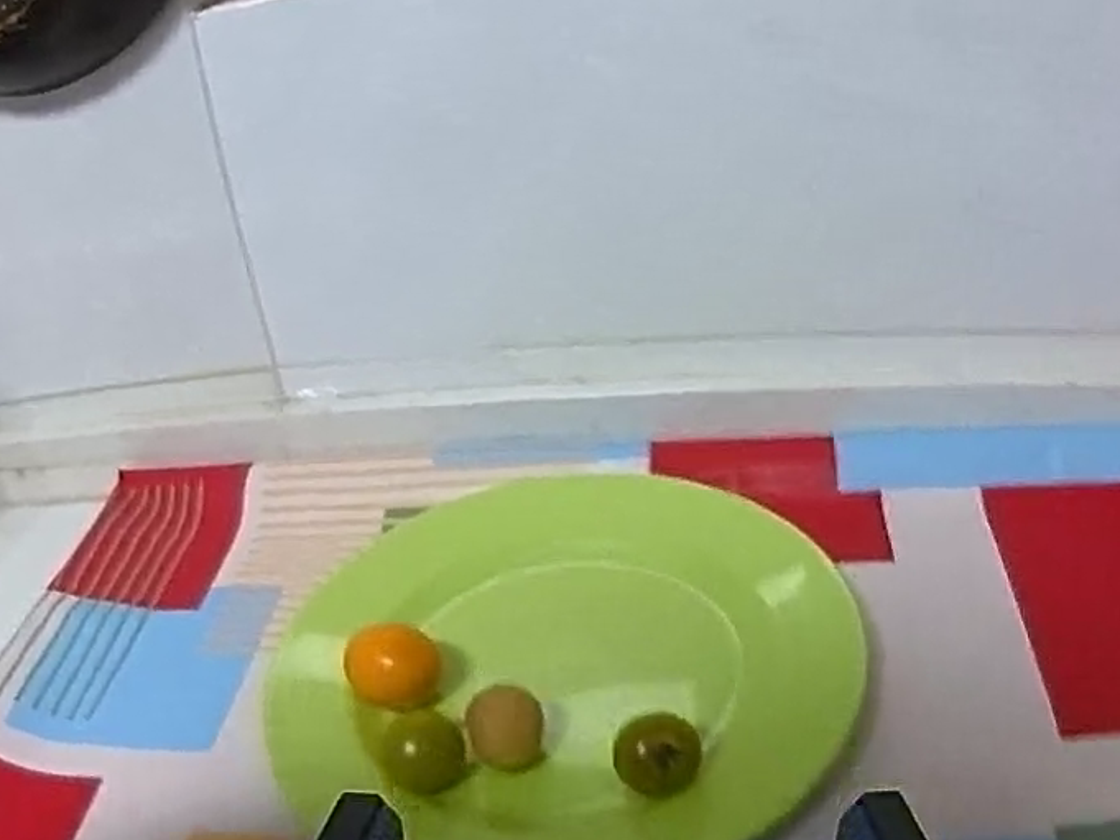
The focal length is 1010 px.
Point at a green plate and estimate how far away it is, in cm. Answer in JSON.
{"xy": [617, 594], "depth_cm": 40.6}
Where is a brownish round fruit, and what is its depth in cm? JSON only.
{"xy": [507, 720], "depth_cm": 32.8}
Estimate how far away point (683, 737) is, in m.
0.311
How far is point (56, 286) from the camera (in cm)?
46.7
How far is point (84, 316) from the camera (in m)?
0.477
